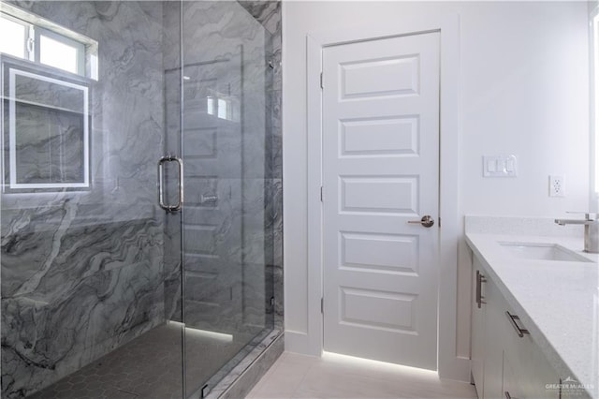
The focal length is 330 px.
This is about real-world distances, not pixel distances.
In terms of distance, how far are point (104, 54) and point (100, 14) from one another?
257 millimetres

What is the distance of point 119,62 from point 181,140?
76 centimetres

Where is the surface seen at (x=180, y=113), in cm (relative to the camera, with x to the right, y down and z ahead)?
(-79, -57, 221)

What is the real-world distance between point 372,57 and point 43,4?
1903 mm

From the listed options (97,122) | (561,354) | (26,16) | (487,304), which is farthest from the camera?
(97,122)

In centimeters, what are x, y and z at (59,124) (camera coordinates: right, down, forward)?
(-136, -43, 189)

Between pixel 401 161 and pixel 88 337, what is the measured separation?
7.26 ft

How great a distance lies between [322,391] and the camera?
1879 mm

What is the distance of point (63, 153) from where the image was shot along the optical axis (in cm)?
193

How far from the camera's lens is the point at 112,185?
2.24 meters

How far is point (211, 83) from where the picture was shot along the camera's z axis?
207 cm

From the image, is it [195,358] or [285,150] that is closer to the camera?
[195,358]

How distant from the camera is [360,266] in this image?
7.20 ft

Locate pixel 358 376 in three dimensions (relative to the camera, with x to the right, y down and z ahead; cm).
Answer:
(36, 107, 202)

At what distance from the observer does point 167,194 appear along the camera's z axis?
233 cm

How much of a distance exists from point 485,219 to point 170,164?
2.03 m

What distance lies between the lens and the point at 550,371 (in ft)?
2.26

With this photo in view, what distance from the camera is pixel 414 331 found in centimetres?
208

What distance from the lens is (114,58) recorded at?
2.26m

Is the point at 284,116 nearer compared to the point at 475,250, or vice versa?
the point at 475,250

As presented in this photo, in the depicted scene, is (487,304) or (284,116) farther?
(284,116)

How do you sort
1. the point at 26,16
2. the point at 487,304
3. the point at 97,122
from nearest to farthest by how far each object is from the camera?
the point at 487,304
the point at 26,16
the point at 97,122

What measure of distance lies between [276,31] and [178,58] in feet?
2.42
